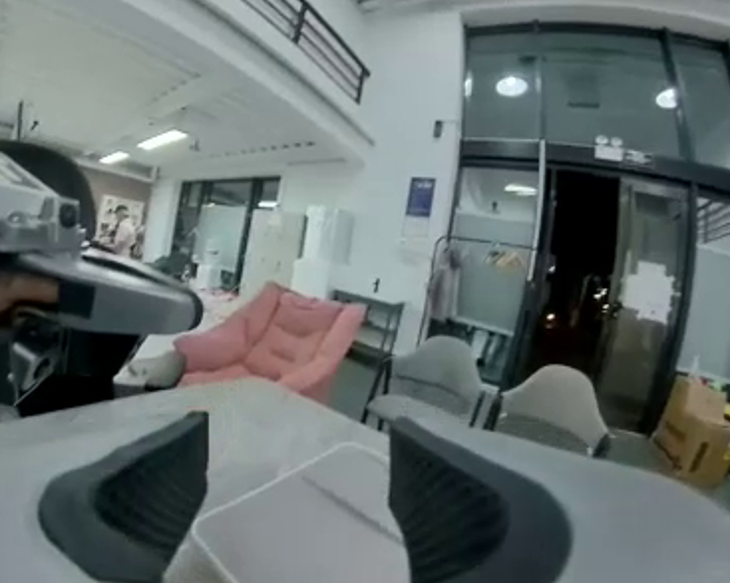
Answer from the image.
Q1. How far back from the lens is the spot at pixel (382, 402)?
A) 0.99 metres B) 0.65 metres C) 2.30 metres D) 1.51 metres
A1. D)

Q2. what depth is the spot at pixel (426, 325) at
A) 3.49 metres B) 2.15 metres
A2. A)

Q3. Can you tell how far the spot at pixel (450, 98) is from the camera?
A) 10.89 metres B) 3.26 metres C) 7.28 metres D) 4.87 metres
A3. B)

Q4. Is the spot at pixel (359, 168) less than 1.6 metres from the camera?
A) No B) Yes
A4. A)

Q5. Find the distance between the spot at pixel (454, 46) and the camera.
A) 3.18 metres B) 9.00 metres C) 5.35 metres
A5. A)

Q6. what is distance of the spot at pixel (116, 126) to the camera
A) 3.17 metres B) 1.02 metres C) 1.80 metres D) 0.58 metres
A6. A)

